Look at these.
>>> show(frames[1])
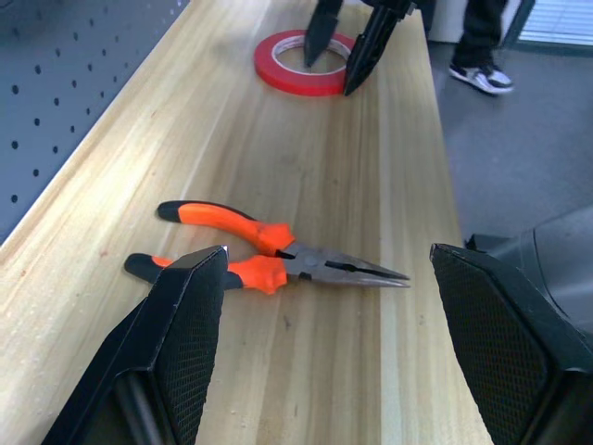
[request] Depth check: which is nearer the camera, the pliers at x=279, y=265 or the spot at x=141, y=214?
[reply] the pliers at x=279, y=265
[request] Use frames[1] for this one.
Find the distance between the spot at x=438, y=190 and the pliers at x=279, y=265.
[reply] 12.9 cm
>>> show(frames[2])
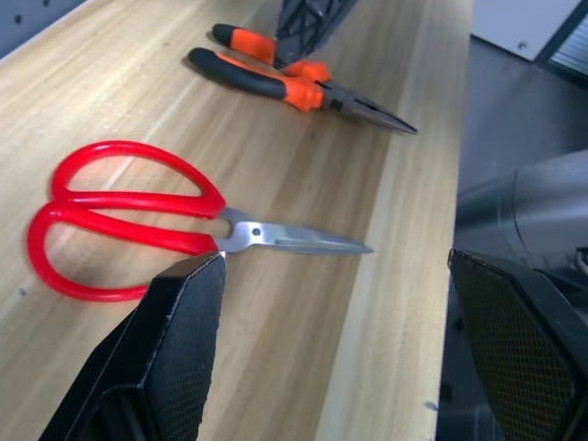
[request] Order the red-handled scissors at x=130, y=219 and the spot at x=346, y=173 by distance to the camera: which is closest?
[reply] the red-handled scissors at x=130, y=219
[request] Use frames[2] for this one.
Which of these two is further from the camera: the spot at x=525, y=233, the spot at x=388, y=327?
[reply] the spot at x=525, y=233
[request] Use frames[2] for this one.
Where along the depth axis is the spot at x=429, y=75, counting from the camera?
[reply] 32.6 cm
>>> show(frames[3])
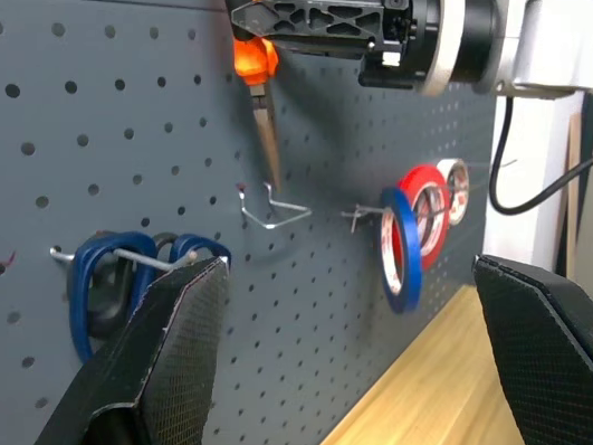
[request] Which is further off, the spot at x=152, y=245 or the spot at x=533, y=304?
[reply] the spot at x=152, y=245
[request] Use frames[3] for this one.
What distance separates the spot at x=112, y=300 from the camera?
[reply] 23.1 cm
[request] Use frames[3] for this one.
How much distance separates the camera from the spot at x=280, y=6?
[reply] 23.0 cm
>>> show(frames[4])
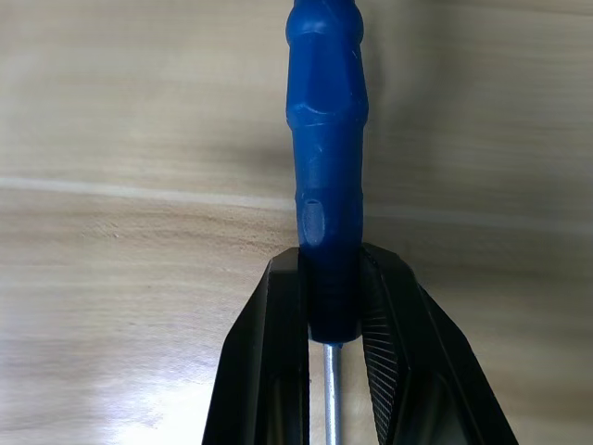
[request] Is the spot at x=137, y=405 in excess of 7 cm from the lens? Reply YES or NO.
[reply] YES
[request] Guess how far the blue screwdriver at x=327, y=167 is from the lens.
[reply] 8.8 cm
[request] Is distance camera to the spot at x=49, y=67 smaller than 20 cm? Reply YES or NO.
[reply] YES
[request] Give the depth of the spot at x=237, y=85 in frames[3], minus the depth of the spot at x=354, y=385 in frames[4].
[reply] 17.4 cm
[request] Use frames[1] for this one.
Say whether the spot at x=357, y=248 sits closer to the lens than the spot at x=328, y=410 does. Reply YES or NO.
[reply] NO
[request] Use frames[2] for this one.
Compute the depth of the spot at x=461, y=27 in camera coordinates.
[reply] 39.1 cm
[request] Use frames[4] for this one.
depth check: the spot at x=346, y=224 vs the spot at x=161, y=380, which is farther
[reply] the spot at x=161, y=380
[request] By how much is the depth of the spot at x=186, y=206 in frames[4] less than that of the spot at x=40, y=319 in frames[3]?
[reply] 9.1 cm
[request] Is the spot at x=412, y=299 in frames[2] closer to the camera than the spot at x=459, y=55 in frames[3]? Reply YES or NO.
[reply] YES
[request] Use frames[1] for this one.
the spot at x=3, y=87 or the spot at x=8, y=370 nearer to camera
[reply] the spot at x=8, y=370
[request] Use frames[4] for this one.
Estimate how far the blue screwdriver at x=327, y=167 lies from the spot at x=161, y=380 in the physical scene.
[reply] 9.1 cm
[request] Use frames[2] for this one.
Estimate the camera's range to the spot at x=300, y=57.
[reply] 26.9 cm
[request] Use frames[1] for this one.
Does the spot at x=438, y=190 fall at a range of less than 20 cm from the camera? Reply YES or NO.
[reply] NO
